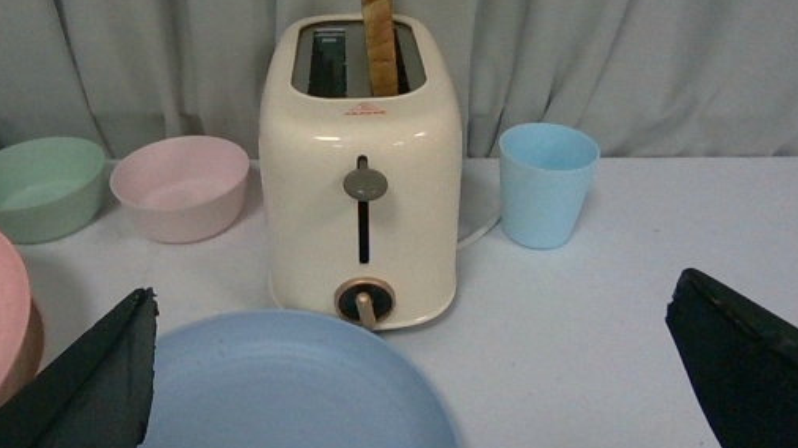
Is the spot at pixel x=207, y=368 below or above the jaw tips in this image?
below

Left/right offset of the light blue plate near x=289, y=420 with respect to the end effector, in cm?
left 4 centimetres

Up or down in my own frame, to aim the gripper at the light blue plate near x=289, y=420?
down

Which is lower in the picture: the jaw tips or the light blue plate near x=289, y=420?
the light blue plate near x=289, y=420

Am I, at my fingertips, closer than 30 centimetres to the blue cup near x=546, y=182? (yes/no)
no

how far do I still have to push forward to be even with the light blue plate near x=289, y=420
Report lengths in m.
approx. 0.16 metres

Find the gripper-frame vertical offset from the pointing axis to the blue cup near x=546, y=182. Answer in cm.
down 19 centimetres

